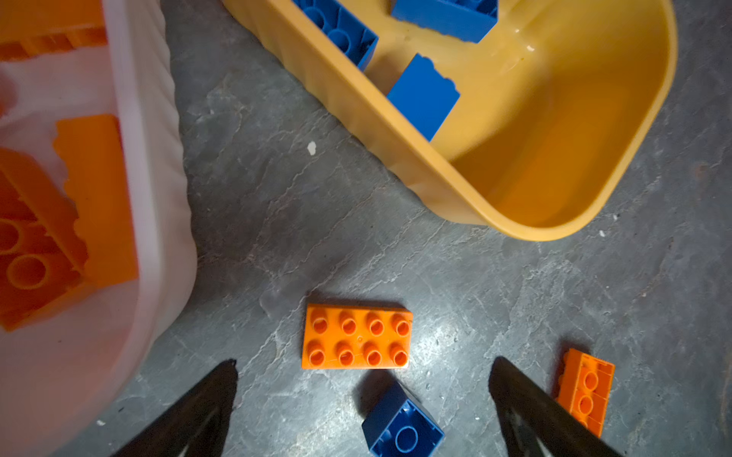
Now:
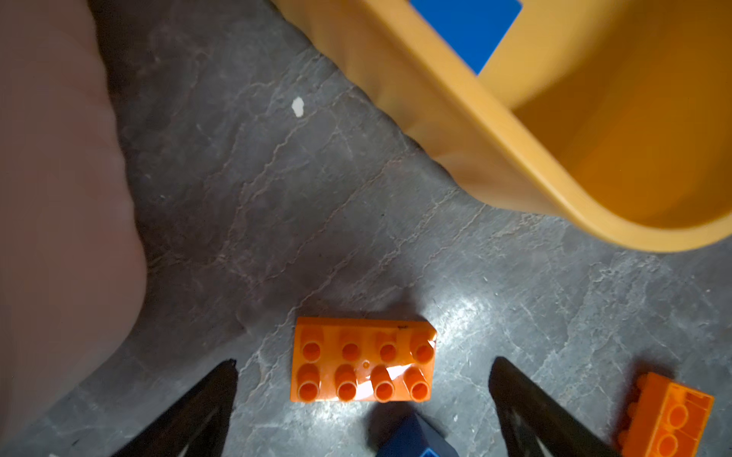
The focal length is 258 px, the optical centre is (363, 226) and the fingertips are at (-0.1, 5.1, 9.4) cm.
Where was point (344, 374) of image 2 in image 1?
[343, 346]
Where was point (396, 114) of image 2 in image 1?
[382, 156]
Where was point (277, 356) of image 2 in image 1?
[290, 335]
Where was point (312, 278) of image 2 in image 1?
[319, 273]
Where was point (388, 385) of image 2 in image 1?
[377, 353]
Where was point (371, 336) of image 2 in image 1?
[364, 316]
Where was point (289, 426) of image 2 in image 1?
[298, 395]
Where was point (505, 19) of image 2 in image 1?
[449, 104]
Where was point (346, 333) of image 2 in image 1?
[345, 313]
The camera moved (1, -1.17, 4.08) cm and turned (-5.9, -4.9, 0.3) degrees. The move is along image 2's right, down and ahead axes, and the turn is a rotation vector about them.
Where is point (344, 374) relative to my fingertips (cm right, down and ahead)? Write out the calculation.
Match in image 1: (343, 346)
Lens distortion: small
Without the rotation = (343, 346) rotated by (5.9, 4.9, -0.3) degrees = (366, 315)
Disparity in y = 315 - 374 = -59 px
Pixels from centre = 315 - 226 = 89 px
Depth = (focal length * move down - pixels from centre * move ahead) / disparity = (258 * (-1.17) - 89 * 4.08) / (-59) = (-301.86 - 363.12) / (-59) = -664.98 / (-59) = 11.3 cm
Right of the camera ~ -0.8 cm
Down from the camera ~ 6.1 cm
Offset = (right, down, depth) - fingertips = (-0.8, 6.1, 11.3) - (-0.1, 5.1, 9.4) = (-0.7, 1.0, 1.9) cm
Between the fingers? maybe
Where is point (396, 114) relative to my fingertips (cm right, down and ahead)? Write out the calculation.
Match in image 1: (382, 156)
Lens distortion: small
Without the rotation = (382, 156) rotated by (5.9, 4.9, -0.3) degrees = (405, 125)
Disparity in y = 125 - 114 = 11 px
Pixels from centre = 125 - 226 = -101 px
Depth = (focal length * move down - pixels from centre * move ahead) / disparity = (258 * (-1.17) - (-101) * 4.08) / 11 = (-301.86 - (-412.08)) / 11 = 110.22 / 11 = 10.0 cm
Right of the camera ~ 1.3 cm
Down from the camera ~ -4.1 cm
Offset = (right, down, depth) - fingertips = (1.3, -4.1, 10.0) - (-0.1, 5.1, 9.4) = (1.4, -9.2, 0.6) cm
Between the fingers? no
